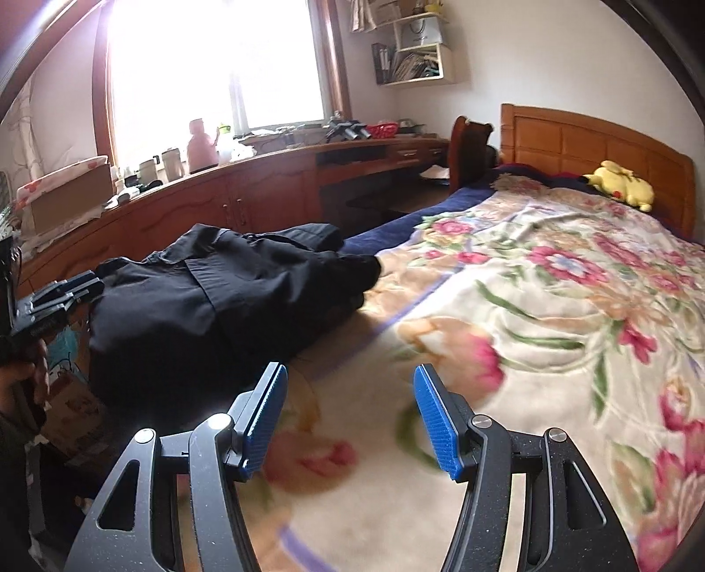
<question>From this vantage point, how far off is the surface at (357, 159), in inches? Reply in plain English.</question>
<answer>It's roughly 48.6 in from the lens.</answer>
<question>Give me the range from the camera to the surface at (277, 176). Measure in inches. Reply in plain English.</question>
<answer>Roughly 36.9 in from the viewpoint.</answer>
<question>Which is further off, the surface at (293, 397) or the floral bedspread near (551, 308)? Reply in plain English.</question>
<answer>The floral bedspread near (551, 308) lies farther out.</answer>
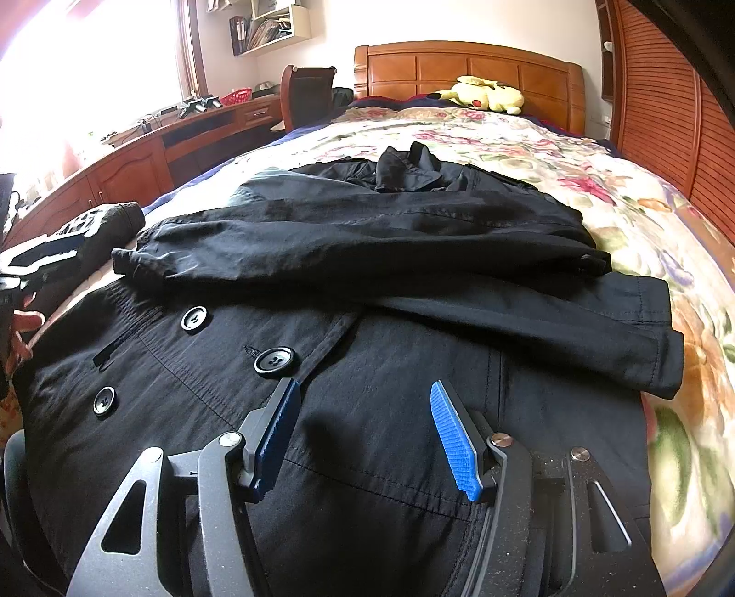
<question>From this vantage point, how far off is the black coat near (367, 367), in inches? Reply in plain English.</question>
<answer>It's roughly 5.9 in from the lens.</answer>
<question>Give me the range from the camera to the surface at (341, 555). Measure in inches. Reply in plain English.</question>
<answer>Roughly 3.1 in from the viewpoint.</answer>
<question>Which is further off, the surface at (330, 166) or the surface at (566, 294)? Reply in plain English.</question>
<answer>The surface at (330, 166) lies farther out.</answer>
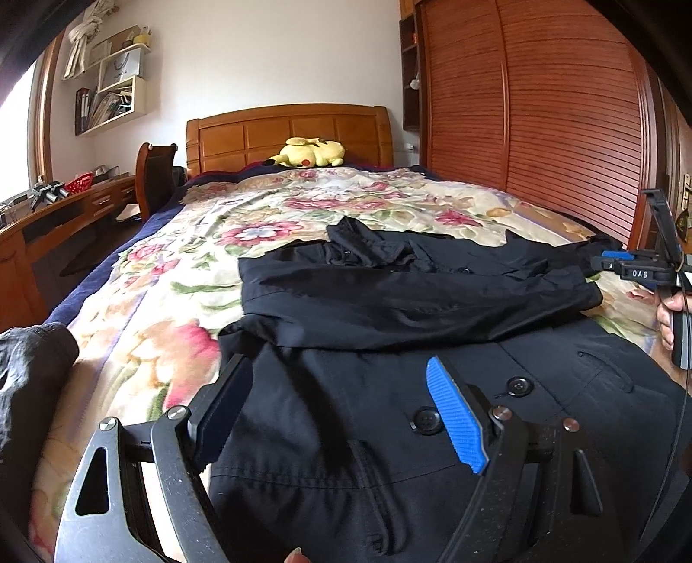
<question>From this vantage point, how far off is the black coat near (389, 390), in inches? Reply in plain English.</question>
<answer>It's roughly 8.2 in from the lens.</answer>
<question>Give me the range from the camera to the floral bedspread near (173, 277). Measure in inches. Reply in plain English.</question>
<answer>Roughly 16.3 in from the viewpoint.</answer>
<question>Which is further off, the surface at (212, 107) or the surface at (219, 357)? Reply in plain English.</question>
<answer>The surface at (212, 107) lies farther out.</answer>
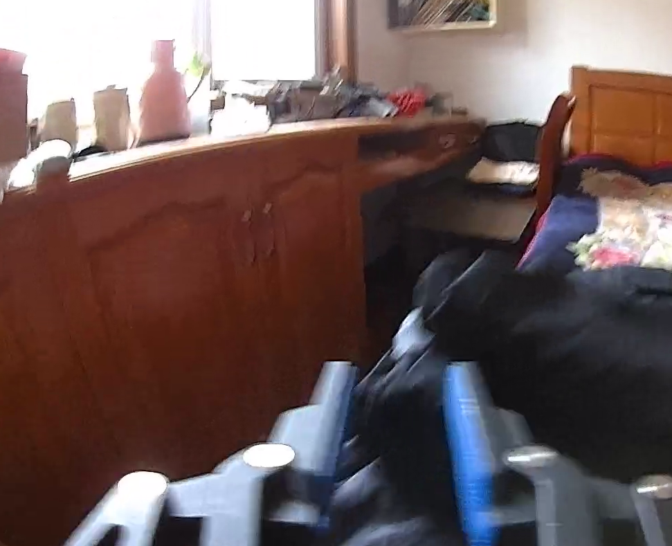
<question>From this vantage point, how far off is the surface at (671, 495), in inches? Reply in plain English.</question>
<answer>It's roughly 2.0 in from the lens.</answer>
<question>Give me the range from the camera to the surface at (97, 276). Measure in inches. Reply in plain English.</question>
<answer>Roughly 20.6 in from the viewpoint.</answer>
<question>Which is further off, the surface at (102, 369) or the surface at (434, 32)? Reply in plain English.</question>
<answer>The surface at (434, 32) lies farther out.</answer>
